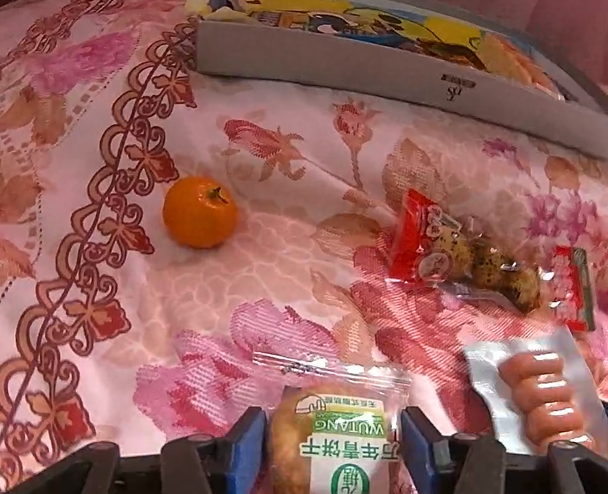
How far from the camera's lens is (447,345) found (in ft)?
0.721

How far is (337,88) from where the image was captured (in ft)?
0.939

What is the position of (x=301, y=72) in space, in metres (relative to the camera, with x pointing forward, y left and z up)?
(0.278, 0.003, 0.113)

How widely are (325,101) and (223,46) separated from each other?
7.4cm

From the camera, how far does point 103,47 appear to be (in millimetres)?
268

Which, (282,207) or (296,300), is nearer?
(296,300)

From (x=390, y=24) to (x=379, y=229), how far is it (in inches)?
11.68

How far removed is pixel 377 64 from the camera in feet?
0.893

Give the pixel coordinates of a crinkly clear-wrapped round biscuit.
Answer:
[330, 447]

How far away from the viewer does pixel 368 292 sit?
231 mm

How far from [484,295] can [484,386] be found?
7.0 centimetres

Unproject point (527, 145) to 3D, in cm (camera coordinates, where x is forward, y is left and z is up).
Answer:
(29.8, -16.1, 7.9)

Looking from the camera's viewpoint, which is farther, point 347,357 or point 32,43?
point 32,43

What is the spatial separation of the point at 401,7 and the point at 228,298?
1.391 ft

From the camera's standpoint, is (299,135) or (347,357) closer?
(347,357)

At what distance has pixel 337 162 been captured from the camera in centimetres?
25.7

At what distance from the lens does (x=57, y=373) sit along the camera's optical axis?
6.27 inches

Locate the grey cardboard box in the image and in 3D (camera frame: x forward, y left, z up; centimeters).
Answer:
[391,69], at (27.4, -5.4, 11.7)

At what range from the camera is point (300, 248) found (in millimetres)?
239
